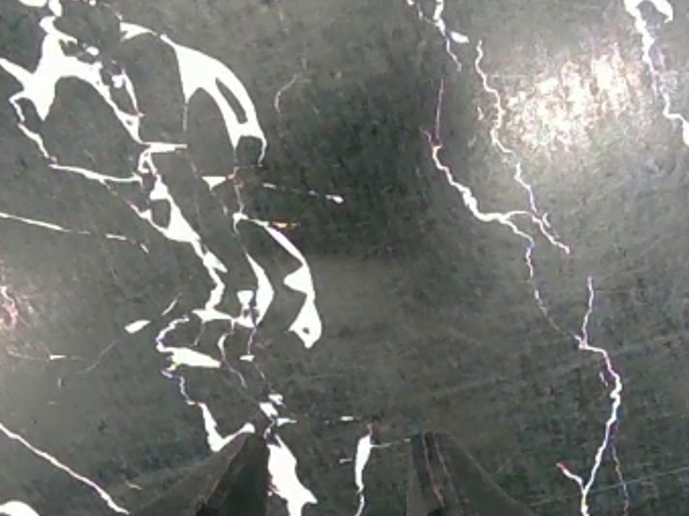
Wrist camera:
How far does the camera sit from the point at 161,110?
A. 9.5 centimetres B. 74.2 centimetres C. 18.8 centimetres D. 37.4 centimetres
C.
Checking: how far is the point at 124,86 from my camera right now?
A. 9.9 centimetres B. 18.7 centimetres
B.
Checking: how far is the point at 616,210 from my camera right now?
A. 52.9 centimetres B. 26.7 centimetres C. 19.0 centimetres D. 37.6 centimetres
C.
What's the z-distance of the point at 600,358 from the camera?
A. 20.6 centimetres B. 32.3 centimetres
A.
I need to know: is the point at 293,370 over 40 centimetres from the camera?
A. No B. Yes
A.
Estimate depth: the point at 210,198.
A. 38.4 centimetres B. 27.4 centimetres C. 14.0 centimetres D. 19.6 centimetres
D.
